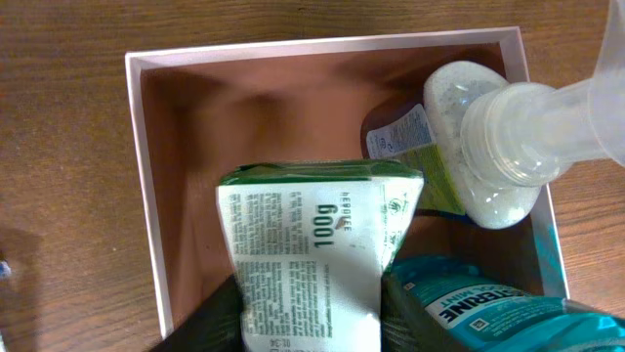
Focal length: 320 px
Camera-to-spot at pixel (382,318) range? Measure in cm.
8.2 cm, roughly.
For this image, determine the depth of the spot at pixel (388,187). Measure in cm.
Roughly 7.8 cm from the viewpoint.
Is the spot at pixel (227,321) less than 3.1 cm out from the lens? Write 1 for yes and 0 for no.
0
Range to the spot at pixel (72,266)? Measure in cm.
The camera is 20.1 cm from the spot at pixel (72,266).
Say how far the spot at pixel (214,228) is from the spot at pixel (382,318). Measure in cm.
It comes to 16.1 cm.
Depth estimate for the spot at pixel (214,228), please. Measure in cm.
Its depth is about 21.8 cm.
Find the depth of the spot at pixel (317,142). Measure in cm.
Approximately 23.6 cm.
